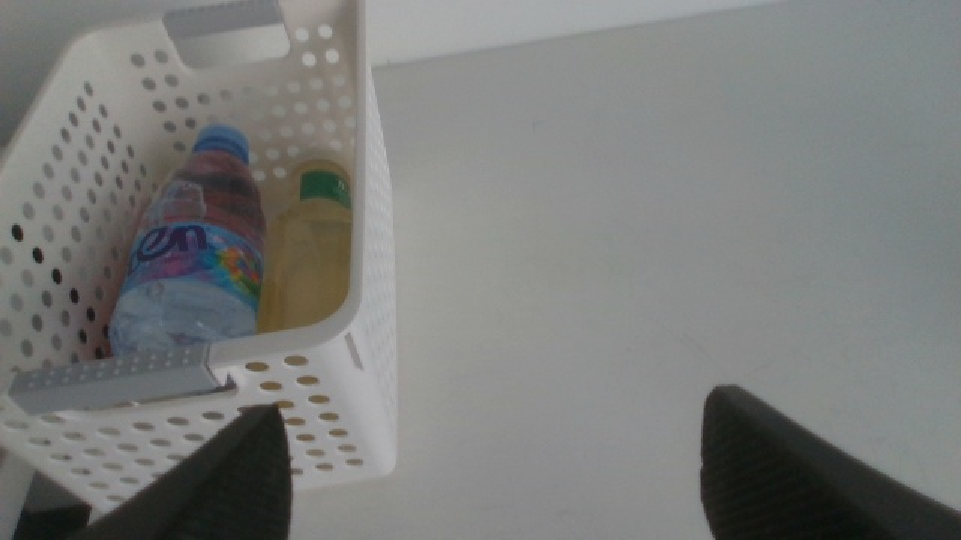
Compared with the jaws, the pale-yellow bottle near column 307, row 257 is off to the left.
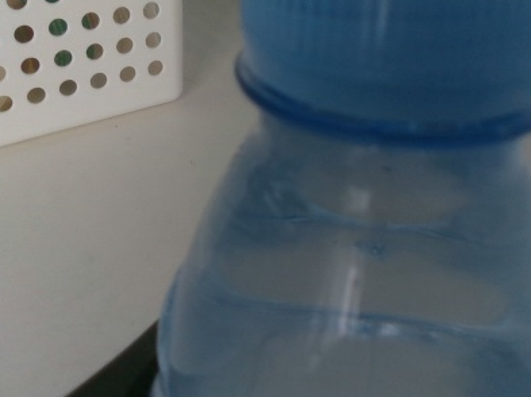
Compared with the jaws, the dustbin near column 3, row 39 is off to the left.
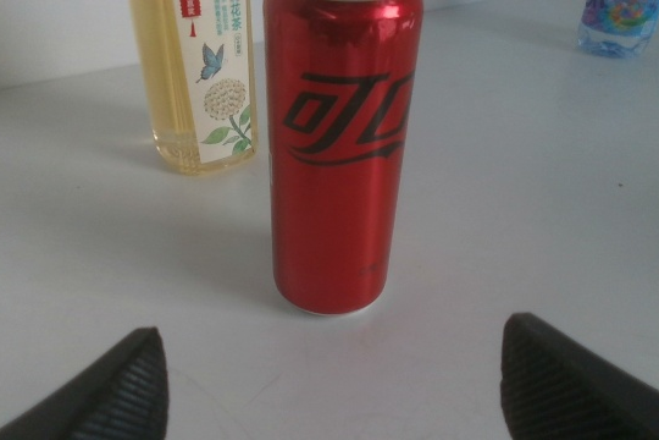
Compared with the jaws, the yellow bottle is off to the left.
